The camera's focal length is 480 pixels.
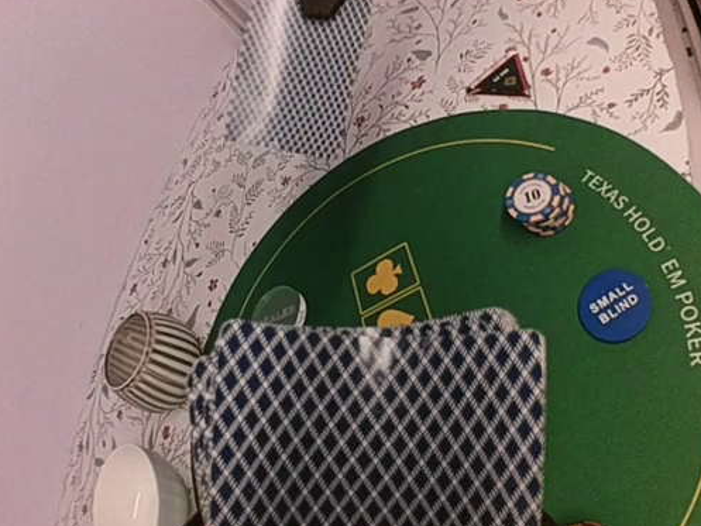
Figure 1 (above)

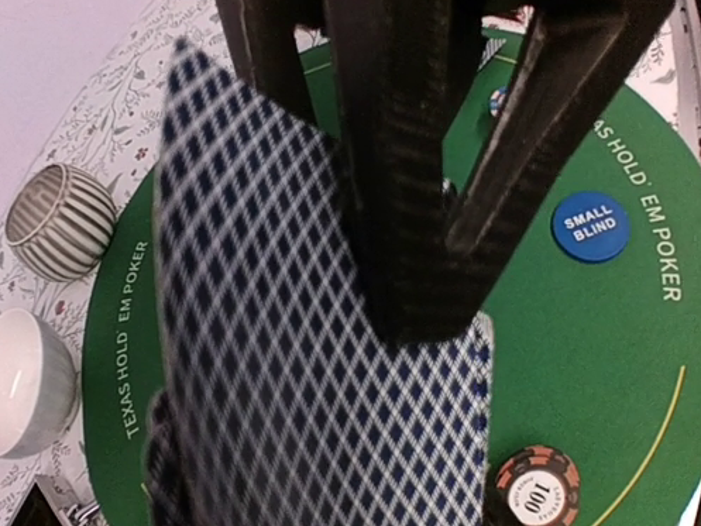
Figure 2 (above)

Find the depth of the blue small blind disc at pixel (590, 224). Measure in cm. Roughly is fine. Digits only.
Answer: 26
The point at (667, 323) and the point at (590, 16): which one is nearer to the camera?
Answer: point at (590, 16)
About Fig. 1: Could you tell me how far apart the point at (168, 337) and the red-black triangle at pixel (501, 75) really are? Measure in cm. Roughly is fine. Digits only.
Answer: 40
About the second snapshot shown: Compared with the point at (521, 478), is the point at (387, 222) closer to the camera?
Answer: Yep
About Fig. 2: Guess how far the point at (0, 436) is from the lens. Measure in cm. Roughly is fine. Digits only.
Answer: 29
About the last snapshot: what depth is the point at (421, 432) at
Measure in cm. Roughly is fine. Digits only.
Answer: 7
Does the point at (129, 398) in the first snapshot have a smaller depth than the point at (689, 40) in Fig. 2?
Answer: Nope
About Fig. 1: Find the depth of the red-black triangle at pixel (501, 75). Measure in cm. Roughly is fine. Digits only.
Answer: 41
